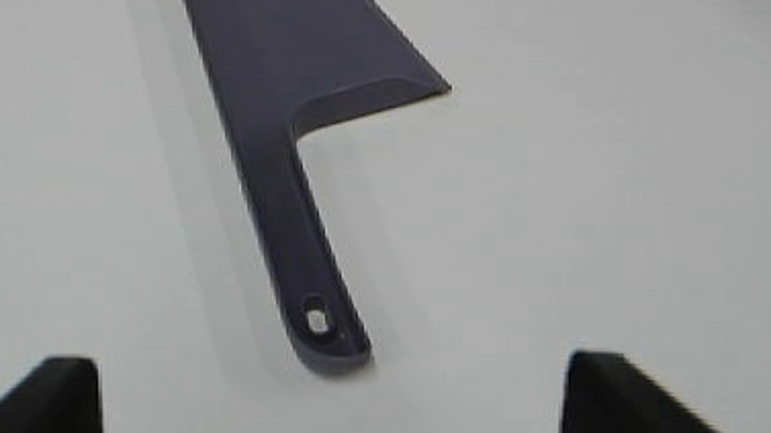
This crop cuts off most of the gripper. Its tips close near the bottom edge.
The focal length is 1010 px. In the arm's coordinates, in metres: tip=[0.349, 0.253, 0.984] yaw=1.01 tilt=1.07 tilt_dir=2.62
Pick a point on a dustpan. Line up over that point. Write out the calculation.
Dustpan: pixel (283, 54)
Going straight down, the gripper lands: below the image
Error right in the image ~ -0.034 m
Error up in the image ~ 0.338 m
Image right, in the arm's axes = (cos(yaw), sin(yaw)) = (cos(1.01), sin(1.01)) = (0.532, 0.847)
Image up, in the arm's axes = (-sin(yaw), cos(yaw)) = (-0.847, 0.532)
Move = error right * image right + error up * image up = -0.034 * (0.532, 0.847) + 0.338 * (-0.847, 0.532) = (-0.304, 0.151) m
Target = tip + move = (0.349, 0.253) + (-0.304, 0.151) = (0.045, 0.404) m
Distance to move = sqrt((-0.304)**2 + 0.151**2) = 0.339 m
Lined up before moving (within 0.02 m)? 0.339 >= 0.02, so no
